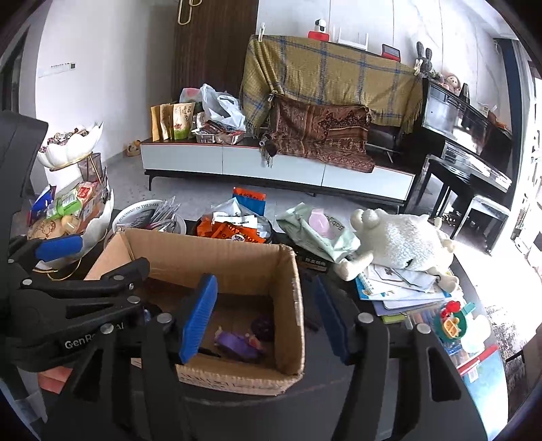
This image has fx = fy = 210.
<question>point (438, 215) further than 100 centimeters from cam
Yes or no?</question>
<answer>yes</answer>
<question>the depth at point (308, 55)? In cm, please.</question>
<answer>101 centimeters</answer>
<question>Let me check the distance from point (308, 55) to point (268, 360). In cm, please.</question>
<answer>151 centimeters</answer>
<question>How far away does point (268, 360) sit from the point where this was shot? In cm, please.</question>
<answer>24 centimeters</answer>
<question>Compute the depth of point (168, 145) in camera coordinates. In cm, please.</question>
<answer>125 centimeters</answer>
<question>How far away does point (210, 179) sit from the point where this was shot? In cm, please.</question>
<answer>138 centimeters</answer>
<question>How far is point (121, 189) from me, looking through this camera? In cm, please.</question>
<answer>151 centimeters</answer>
